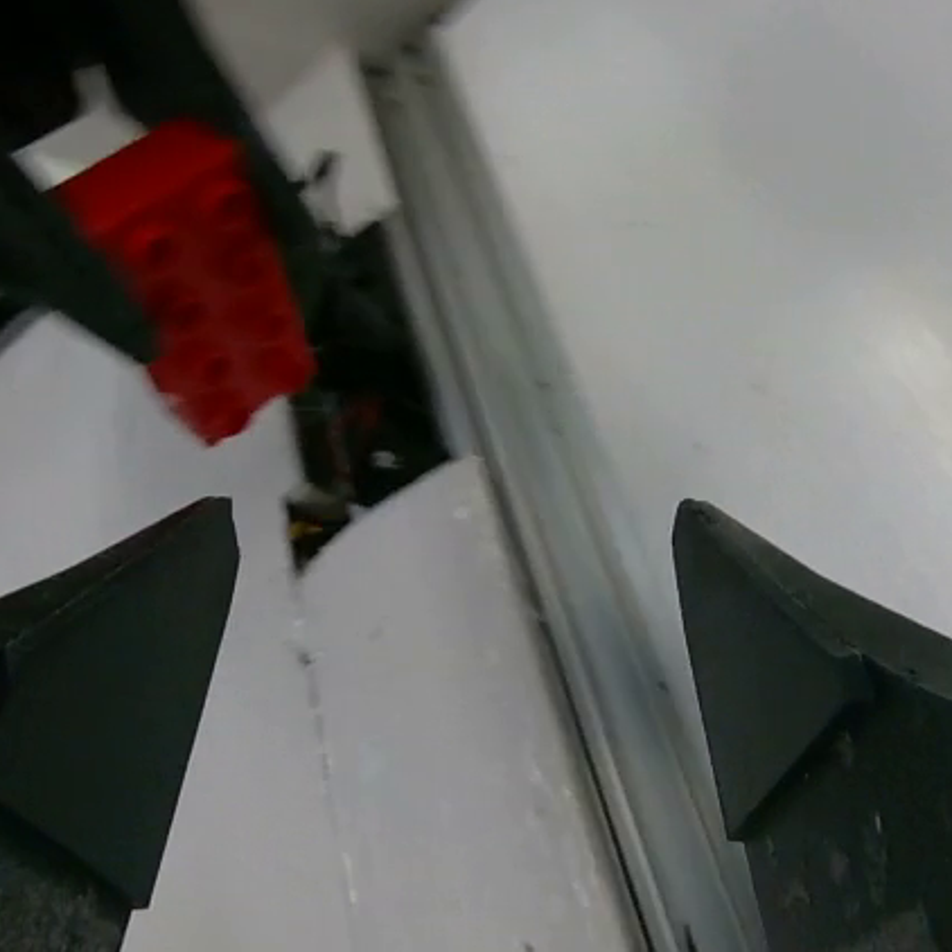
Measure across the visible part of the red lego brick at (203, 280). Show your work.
Actual size ≈ 5.8 cm
Edge pixels: (133, 145), (265, 399)
Apparent size = sqrt((265 - 133)^2 + (399 - 145)^2) = 286 px
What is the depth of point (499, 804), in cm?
41.1
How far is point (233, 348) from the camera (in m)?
0.182
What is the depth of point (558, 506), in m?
0.463
